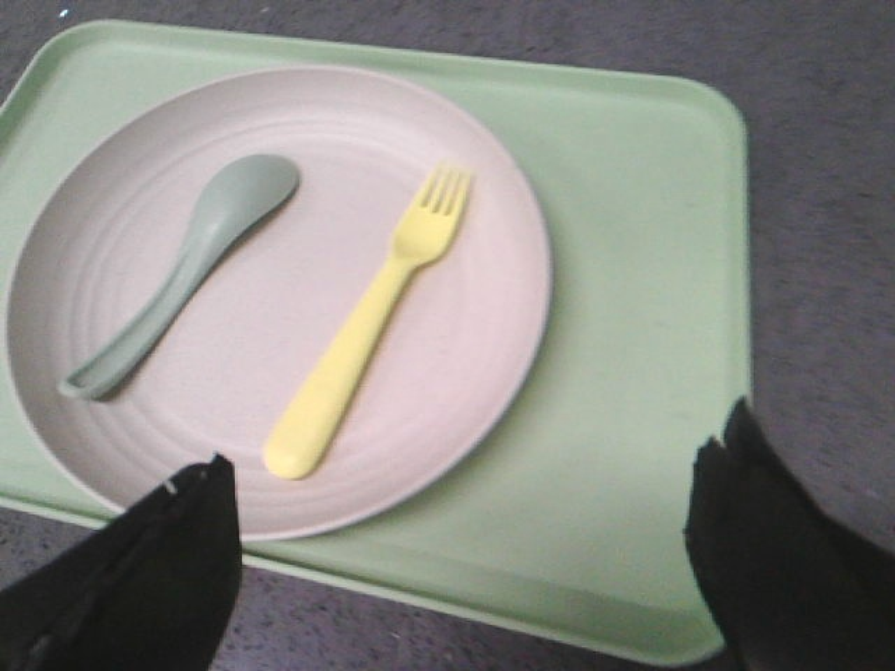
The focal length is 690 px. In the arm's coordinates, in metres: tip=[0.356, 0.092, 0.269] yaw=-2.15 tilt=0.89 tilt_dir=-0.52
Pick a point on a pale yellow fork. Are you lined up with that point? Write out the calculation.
Pale yellow fork: at (302, 434)
Spot straight below the gripper: (493, 619)
Gap right in the image ≈ -0.070 m
Gap up in the image ≈ 0.067 m
Image right, in the arm's axes = (cos(yaw), sin(yaw)) = (cos(-2.15), sin(-2.15)) = (-0.547, -0.837)
Image up, in the arm's axes = (-sin(yaw), cos(yaw)) = (0.837, -0.547)
Move = gap right × image right + gap up × image up = -0.070 × (-0.547, -0.837) + 0.067 × (0.837, -0.547) = (0.094, 0.022) m
Target = tip + move = (0.356, 0.092) + (0.094, 0.022) = (0.450, 0.114) m
Length of the move = √(0.094² + 0.022²) = 0.097 m
Lined up (within 0.02 m)? 0.097 ≥ 0.02, so no
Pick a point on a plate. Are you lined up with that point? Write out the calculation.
Plate: at (365, 133)
Spot straight below the gripper: (493, 619)
Gap right in the image ≈ -0.051 m
Gap up in the image ≈ 0.222 m
Image right, in the arm's axes = (cos(yaw), sin(yaw)) = (cos(-2.15), sin(-2.15)) = (-0.547, -0.837)
Image up, in the arm's axes = (-sin(yaw), cos(yaw)) = (0.837, -0.547)
Move = gap right × image right + gap up × image up = -0.051 × (-0.547, -0.837) + 0.222 × (0.837, -0.547) = (0.214, -0.079) m
Target = tip + move = (0.356, 0.092) + (0.214, -0.079) = (0.570, 0.013) m
Length of the move = √(0.214² + (-0.079)²) = 0.228 m
Lined up (within 0.02 m)? 0.228 ≥ 0.02, so no
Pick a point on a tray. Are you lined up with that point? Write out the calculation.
Tray: at (548, 537)
Spot straight below the gripper: (493, 619)
Gap right in the image ≈ 0.022 m
Gap up in the image ≈ 0.029 m
Image right, in the arm's axes = (cos(yaw), sin(yaw)) = (cos(-2.15), sin(-2.15)) = (-0.547, -0.837)
Image up, in the arm's axes = (-sin(yaw), cos(yaw)) = (0.837, -0.547)
Move = gap right × image right + gap up × image up = 0.022 × (-0.547, -0.837) + 0.029 × (0.837, -0.547) = (0.012, -0.034) m
Target = tip + move = (0.356, 0.092) + (0.012, -0.034) = (0.368, 0.058) m
Length of the move = √(0.012² + (-0.034)²) = 0.036 m
Lined up (within 0.02 m)? 0.036 ≥ 0.02, so no
